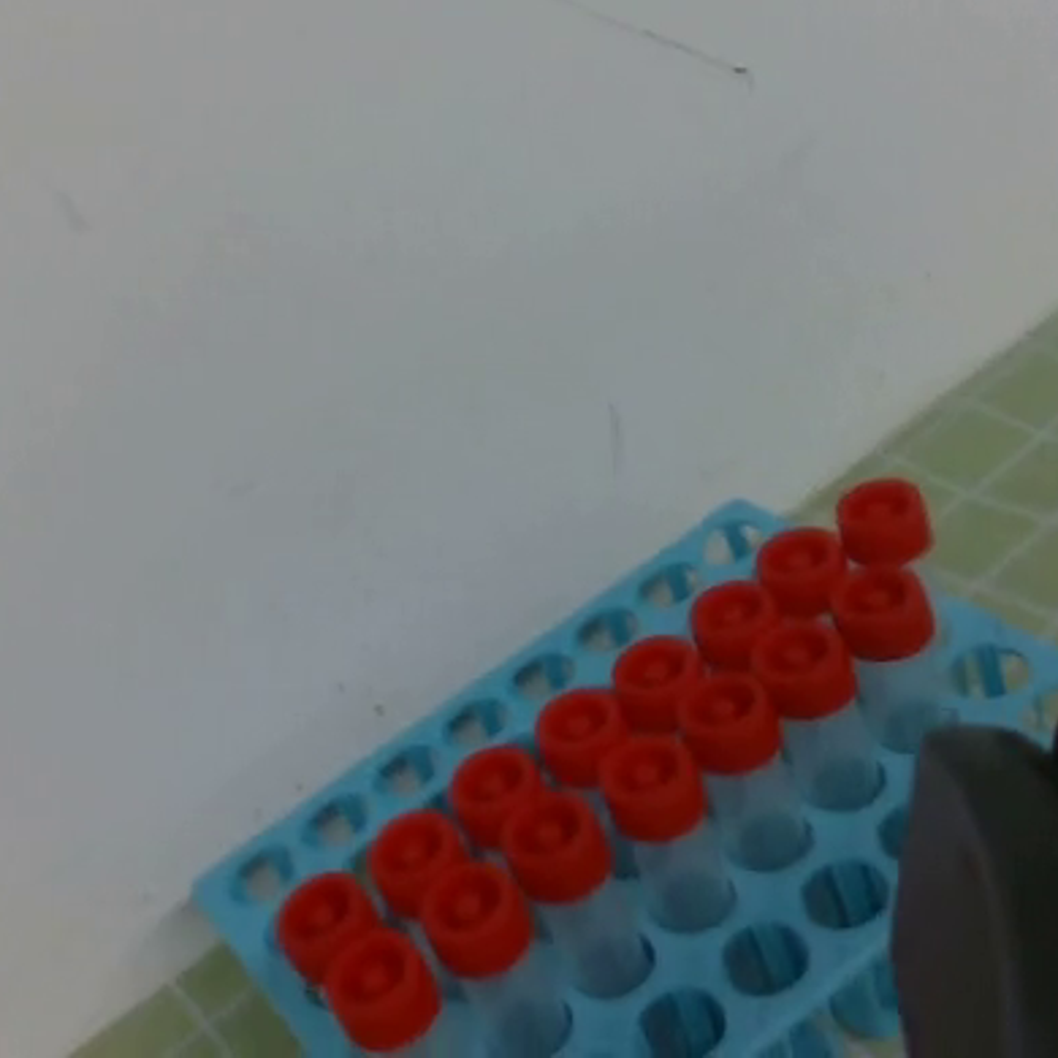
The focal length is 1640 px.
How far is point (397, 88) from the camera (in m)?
0.544
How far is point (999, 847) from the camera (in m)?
0.095
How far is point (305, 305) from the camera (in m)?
0.549
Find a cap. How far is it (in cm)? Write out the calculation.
Pixel: (655, 793)
Endpoints: (629, 745), (675, 837)
Size in pixels = √((675 - 629)² + (837 - 745)²) = 103 px
True size ≈ 2.9 cm
Depth = focal length × true size / size in pixels = 1640 × 2.9 / 103 = 46.2 cm
